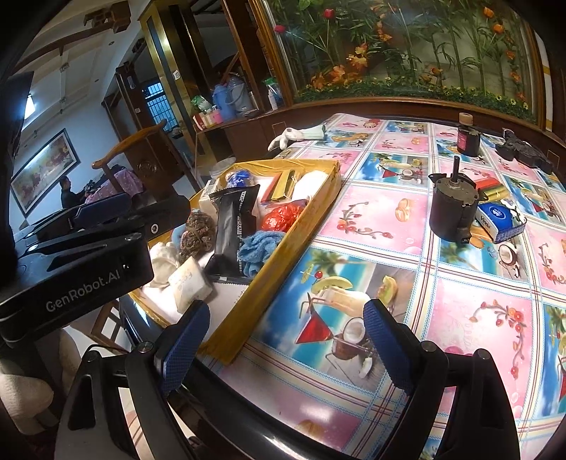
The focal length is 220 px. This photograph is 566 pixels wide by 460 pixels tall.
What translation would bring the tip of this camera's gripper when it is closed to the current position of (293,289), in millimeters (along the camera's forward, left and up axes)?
(87, -5, -11)

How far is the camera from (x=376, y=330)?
94 millimetres

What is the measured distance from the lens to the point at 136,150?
802mm

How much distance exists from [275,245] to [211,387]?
5.95 inches

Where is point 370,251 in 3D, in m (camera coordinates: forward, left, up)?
(0.224, -0.091, -0.009)

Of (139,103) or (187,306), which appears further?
(139,103)

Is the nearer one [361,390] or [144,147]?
[361,390]

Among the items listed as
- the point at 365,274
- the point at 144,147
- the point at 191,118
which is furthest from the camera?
the point at 191,118

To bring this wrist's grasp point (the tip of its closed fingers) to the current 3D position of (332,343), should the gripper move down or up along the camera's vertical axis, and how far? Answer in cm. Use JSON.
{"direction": "down", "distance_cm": 4.7}

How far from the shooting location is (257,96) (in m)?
1.405

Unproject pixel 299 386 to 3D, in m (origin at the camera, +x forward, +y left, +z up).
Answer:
(0.143, -0.010, -0.112)

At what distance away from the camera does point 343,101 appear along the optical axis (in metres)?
1.120

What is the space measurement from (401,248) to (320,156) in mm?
309

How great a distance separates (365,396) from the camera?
0.123 metres

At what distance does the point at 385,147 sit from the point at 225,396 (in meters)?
0.508

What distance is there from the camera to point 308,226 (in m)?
0.249

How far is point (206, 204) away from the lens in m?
0.313

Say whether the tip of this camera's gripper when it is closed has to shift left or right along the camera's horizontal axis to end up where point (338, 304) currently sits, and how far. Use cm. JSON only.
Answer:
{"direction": "right", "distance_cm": 4.6}

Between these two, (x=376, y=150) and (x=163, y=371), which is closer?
(x=163, y=371)

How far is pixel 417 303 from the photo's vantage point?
0.164m

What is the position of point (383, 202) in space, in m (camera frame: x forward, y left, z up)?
(0.278, -0.135, 0.056)

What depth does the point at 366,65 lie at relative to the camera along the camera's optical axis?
0.920 metres

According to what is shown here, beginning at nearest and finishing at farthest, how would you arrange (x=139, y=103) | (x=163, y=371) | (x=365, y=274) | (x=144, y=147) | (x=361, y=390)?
(x=163, y=371)
(x=361, y=390)
(x=365, y=274)
(x=144, y=147)
(x=139, y=103)

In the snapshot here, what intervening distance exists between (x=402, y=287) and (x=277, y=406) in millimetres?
151

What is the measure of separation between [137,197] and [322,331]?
13.407ft

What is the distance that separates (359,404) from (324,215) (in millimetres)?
233

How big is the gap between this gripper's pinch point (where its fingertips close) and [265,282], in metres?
0.069
